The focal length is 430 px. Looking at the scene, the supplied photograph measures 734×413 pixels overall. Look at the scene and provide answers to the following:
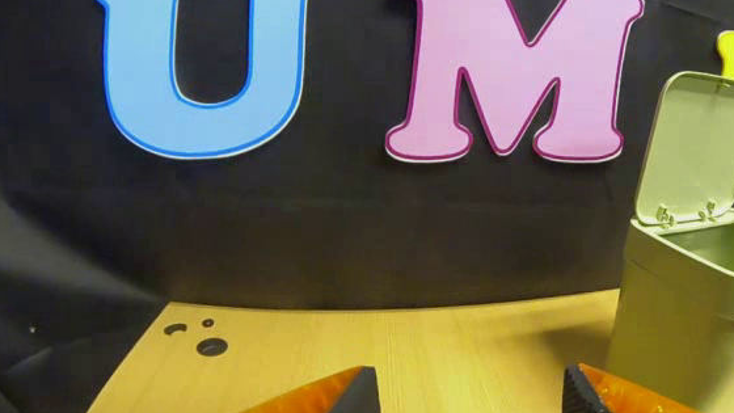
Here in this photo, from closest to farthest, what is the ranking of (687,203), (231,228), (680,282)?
(680,282), (687,203), (231,228)

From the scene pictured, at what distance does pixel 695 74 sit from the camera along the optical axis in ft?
1.034

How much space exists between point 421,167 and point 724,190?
40.2 centimetres

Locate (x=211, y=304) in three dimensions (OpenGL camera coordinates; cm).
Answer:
(-27.7, -19.1, -68.2)

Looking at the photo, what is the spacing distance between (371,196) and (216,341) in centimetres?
36.7

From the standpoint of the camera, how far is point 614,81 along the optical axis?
19.09 inches

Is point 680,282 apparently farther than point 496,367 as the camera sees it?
No

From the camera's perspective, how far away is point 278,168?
0.552 m

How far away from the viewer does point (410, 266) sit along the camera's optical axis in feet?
2.042

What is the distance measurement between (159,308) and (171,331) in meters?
0.070

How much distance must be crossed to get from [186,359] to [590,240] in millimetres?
674

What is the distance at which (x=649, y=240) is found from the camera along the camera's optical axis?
34.4 centimetres

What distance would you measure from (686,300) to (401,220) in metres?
0.386

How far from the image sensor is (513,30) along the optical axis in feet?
1.519

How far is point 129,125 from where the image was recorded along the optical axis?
0.509 meters

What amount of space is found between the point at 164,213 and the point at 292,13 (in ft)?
1.203

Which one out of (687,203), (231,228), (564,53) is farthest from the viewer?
(231,228)

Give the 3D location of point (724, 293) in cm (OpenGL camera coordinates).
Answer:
(27.6, -8.6, -23.8)

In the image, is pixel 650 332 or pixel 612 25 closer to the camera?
pixel 650 332

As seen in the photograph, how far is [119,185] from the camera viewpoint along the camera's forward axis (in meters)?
0.561

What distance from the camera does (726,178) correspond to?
0.371 metres

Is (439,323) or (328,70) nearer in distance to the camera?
(328,70)

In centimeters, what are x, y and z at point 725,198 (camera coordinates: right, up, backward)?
(44.0, 0.5, -38.2)
